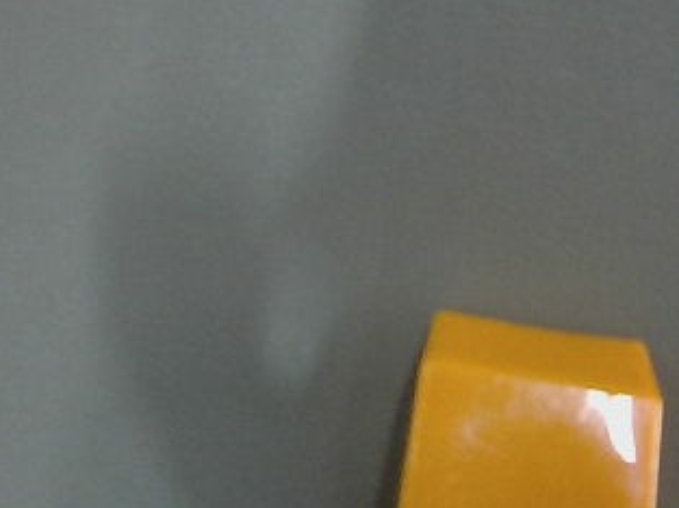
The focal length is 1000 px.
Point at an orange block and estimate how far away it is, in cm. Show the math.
Position in the image: (530, 472)
Endpoints: (404, 472), (654, 500)
Apparent size = sqrt((654 - 404)**2 + (500 - 472)**2) = 252 px
Actual size ~ 3.2 cm
Depth = focal length * actual size / apparent size = 1000 * 3.2 / 252 = 12.7 cm
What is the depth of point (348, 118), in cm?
15.1
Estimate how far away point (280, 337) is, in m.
0.158
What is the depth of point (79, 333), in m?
0.162
